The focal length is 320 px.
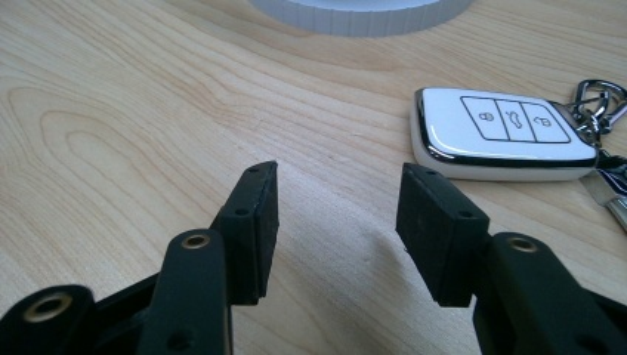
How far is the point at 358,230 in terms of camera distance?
4.77 inches

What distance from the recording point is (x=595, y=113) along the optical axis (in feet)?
0.464

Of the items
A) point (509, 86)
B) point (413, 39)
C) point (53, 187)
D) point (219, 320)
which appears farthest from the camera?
point (413, 39)

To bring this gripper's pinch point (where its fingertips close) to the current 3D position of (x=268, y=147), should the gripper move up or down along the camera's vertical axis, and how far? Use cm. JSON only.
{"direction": "up", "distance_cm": 2.0}

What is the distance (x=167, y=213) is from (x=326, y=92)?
9.1 centimetres

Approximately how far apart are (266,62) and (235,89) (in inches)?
0.95

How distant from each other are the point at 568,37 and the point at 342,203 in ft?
0.542

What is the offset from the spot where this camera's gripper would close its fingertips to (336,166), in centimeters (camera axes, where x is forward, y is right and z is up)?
(2.4, 0.1, 1.1)

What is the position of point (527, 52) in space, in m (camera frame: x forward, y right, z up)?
(0.172, 0.115, 0.067)

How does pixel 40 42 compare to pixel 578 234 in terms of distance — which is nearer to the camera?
pixel 578 234

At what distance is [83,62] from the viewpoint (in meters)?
0.175

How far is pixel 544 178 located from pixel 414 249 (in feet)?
0.238

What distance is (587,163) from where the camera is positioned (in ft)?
0.387

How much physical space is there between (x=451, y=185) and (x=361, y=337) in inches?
2.23

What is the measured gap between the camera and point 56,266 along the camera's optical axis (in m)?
0.117

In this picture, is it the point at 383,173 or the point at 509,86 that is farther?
the point at 509,86

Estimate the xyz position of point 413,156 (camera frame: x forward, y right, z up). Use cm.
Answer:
(13.8, 4.3, 0.9)

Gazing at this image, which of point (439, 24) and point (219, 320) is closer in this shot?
point (219, 320)

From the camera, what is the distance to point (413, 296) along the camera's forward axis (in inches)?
4.27

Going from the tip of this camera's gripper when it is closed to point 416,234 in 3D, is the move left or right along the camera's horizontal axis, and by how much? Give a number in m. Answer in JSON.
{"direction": "right", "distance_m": 0.020}

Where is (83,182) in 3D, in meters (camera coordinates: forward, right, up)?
(0.135, -0.097, -0.002)

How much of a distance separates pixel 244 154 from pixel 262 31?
0.087 m

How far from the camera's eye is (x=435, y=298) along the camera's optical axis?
78mm

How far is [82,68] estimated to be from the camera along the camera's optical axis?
0.172 meters

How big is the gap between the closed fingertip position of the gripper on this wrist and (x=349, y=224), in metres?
0.016

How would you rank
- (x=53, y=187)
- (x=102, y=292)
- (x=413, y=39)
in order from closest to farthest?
(x=102, y=292), (x=53, y=187), (x=413, y=39)

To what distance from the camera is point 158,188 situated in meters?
0.132
